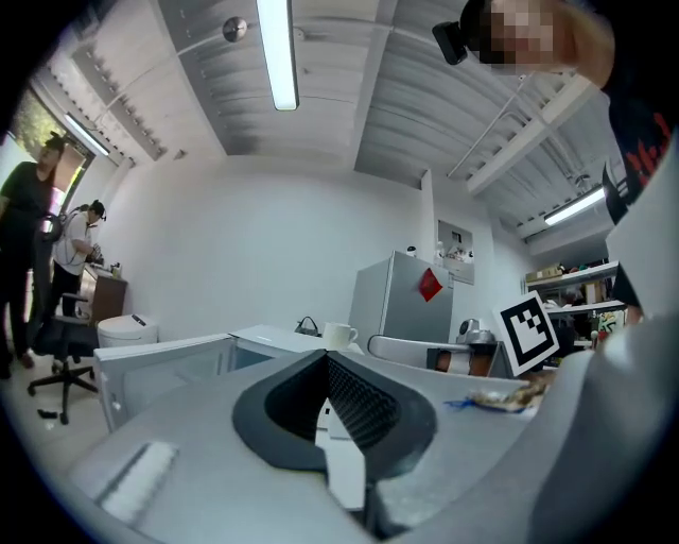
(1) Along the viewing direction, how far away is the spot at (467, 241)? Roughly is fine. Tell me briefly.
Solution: 5 feet or so.
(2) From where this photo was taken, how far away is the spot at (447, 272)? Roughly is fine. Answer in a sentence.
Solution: The spot at (447, 272) sits about 3 feet away.
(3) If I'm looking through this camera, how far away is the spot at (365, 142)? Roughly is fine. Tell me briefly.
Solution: About 5 feet.
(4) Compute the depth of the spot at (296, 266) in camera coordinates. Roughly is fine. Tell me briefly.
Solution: Maybe 5 feet.
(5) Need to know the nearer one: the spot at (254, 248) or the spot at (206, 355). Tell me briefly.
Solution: The spot at (206, 355).
